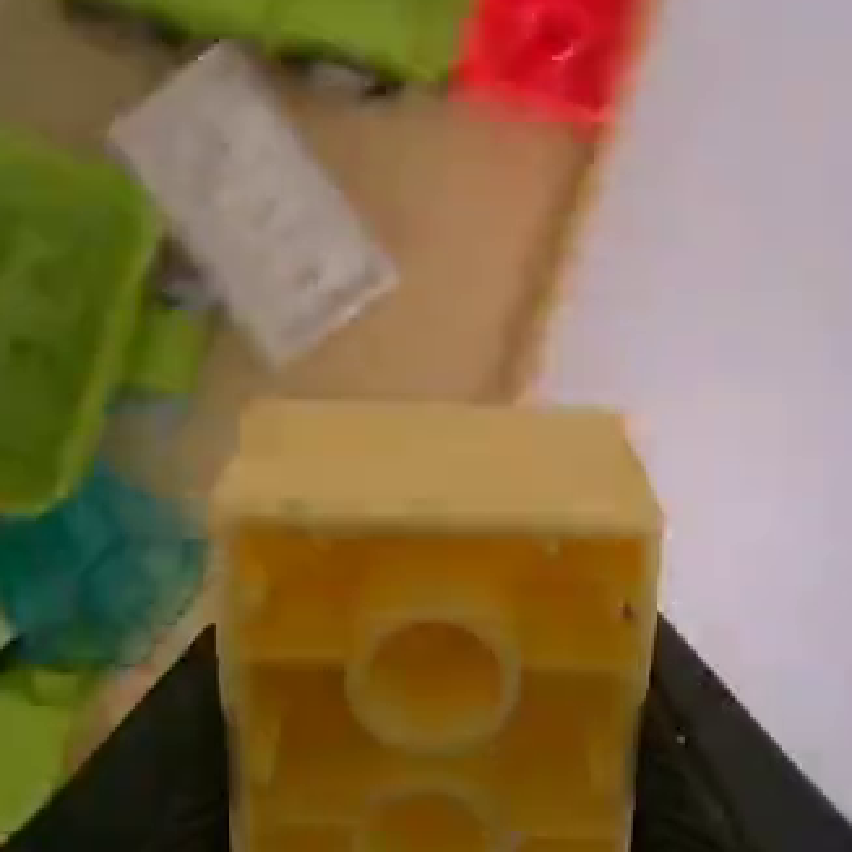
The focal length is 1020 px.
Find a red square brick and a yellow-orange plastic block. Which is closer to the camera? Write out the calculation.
Red square brick: at (553, 35), depth ≈ 21.0 cm
Yellow-orange plastic block: at (433, 644), depth ≈ 7.5 cm
Compare the depths: 7.5 < 21.0
Closer: yellow-orange plastic block
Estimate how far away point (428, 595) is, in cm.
7.2
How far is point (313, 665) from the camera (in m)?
0.07
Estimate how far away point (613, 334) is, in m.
0.23
